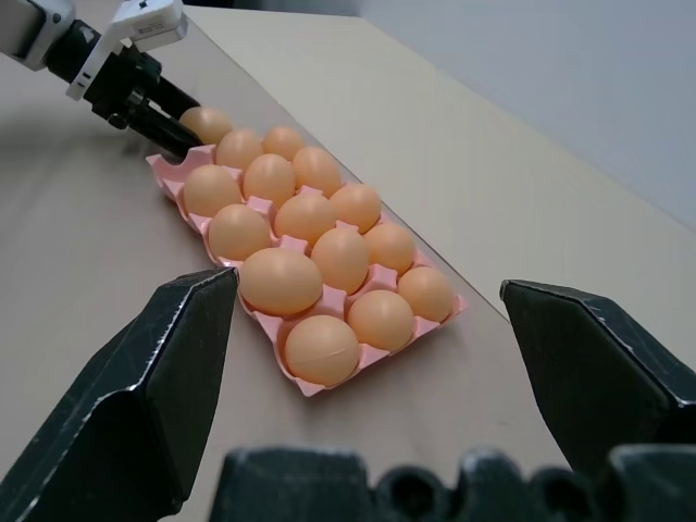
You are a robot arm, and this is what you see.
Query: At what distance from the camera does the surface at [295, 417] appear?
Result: roughly 23.6 centimetres
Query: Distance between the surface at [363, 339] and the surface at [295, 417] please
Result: roughly 5.7 centimetres
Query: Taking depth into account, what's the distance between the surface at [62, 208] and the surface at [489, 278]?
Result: roughly 33.6 centimetres
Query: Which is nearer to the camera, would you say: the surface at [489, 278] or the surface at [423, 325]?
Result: the surface at [423, 325]
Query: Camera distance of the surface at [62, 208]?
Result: roughly 30.7 centimetres
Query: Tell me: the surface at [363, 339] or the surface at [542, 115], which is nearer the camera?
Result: the surface at [363, 339]
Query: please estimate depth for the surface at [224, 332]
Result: roughly 9.3 centimetres
